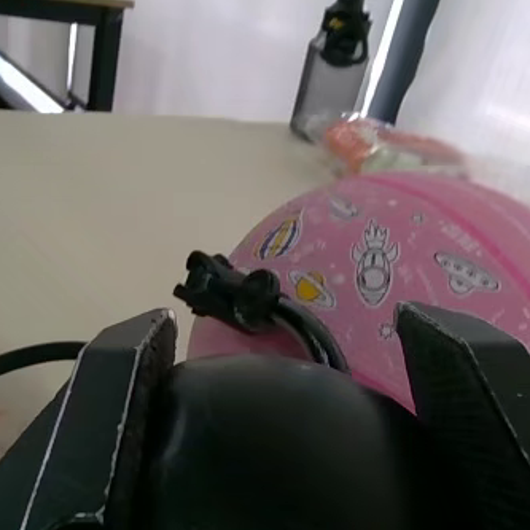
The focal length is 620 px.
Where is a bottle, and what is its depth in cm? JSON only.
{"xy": [339, 50], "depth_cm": 85.1}
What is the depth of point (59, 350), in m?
0.193
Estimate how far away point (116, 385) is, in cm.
7.0
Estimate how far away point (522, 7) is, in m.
0.884
